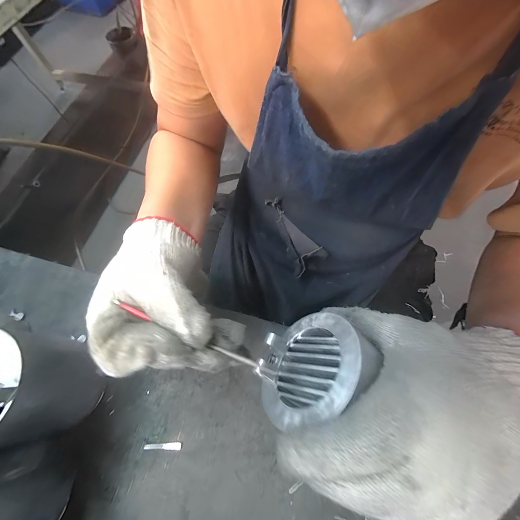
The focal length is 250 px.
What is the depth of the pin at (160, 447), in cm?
24.8
